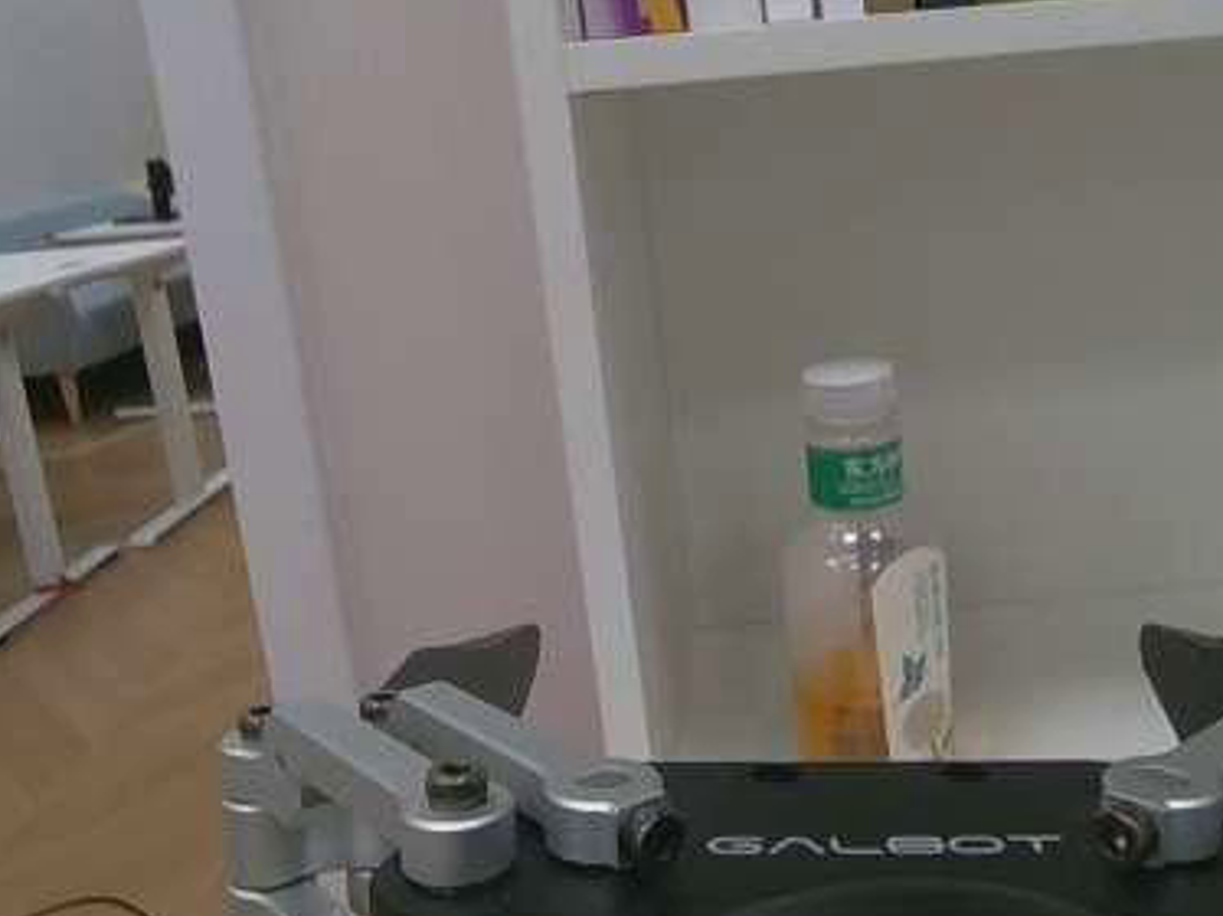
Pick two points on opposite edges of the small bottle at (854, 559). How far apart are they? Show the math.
Real size ≈ 4.7 cm
Edge pixels: (786, 559), (894, 559)
Size in pixels = 894 - 786 = 108 px
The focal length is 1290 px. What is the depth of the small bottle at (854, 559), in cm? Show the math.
Distance from the camera = focal length · real size / size in pixels = 1290 · 4.7 / 108 = 56.1 cm
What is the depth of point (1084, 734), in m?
0.624
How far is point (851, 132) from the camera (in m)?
0.713
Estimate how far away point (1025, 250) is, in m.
0.730
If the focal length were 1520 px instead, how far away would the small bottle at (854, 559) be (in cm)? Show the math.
Distance from the camera = focal length · real size / size in pixels = 1520 · 4.7 / 108 = 66.1 cm
